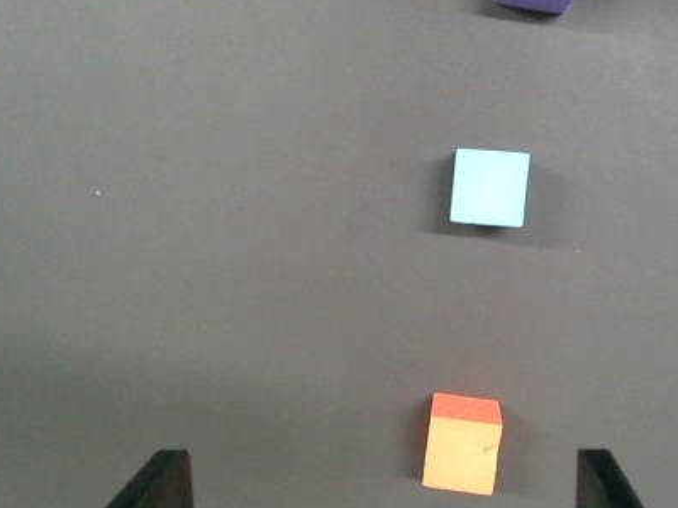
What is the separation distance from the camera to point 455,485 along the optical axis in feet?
1.798

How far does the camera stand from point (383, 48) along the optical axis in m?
0.580

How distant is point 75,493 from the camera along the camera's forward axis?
0.675 m

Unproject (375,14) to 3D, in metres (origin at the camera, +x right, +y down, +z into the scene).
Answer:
(0.033, -0.213, 0.578)

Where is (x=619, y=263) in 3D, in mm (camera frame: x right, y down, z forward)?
(250, 8, 562)

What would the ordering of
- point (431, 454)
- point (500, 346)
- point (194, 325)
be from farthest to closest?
point (194, 325)
point (500, 346)
point (431, 454)

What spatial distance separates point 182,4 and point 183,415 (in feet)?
1.257

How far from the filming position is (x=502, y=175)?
50.7 centimetres

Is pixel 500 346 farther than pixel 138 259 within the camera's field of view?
No

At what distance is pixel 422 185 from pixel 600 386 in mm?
245

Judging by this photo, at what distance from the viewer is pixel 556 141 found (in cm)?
56.2

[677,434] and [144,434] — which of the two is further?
[144,434]

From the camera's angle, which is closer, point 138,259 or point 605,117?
point 605,117

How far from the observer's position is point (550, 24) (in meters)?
0.553

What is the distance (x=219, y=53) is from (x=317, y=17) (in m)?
0.095

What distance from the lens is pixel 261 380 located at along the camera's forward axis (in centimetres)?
63.0

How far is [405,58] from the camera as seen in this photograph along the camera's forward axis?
57.8 cm

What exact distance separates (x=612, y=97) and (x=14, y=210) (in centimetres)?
56.4

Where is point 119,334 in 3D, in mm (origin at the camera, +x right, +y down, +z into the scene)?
(-206, 76, 651)

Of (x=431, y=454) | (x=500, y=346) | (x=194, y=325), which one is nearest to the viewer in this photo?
(x=431, y=454)

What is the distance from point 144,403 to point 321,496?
190mm

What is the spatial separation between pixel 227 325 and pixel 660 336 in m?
0.397

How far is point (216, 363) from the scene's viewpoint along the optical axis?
0.637 meters
